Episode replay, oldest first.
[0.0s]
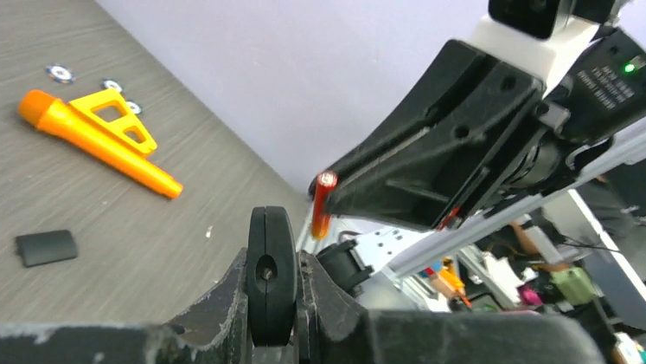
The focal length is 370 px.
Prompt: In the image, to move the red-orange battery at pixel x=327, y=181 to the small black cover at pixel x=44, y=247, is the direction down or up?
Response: Down

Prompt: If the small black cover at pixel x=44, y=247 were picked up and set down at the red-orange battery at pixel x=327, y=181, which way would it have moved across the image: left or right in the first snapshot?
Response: Right

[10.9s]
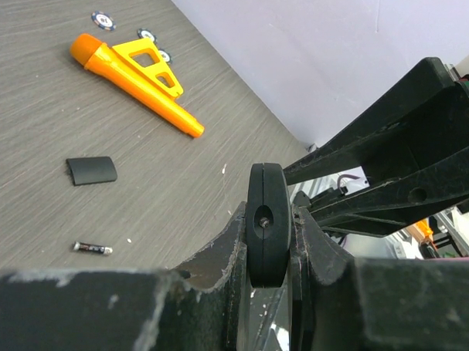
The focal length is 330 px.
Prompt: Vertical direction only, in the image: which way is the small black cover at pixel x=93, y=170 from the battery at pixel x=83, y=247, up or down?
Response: Up

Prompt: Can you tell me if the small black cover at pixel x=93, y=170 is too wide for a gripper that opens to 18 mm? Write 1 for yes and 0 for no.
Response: 1

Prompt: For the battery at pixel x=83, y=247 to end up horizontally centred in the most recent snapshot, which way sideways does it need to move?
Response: Right

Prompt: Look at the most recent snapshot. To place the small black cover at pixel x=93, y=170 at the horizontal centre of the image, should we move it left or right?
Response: Right

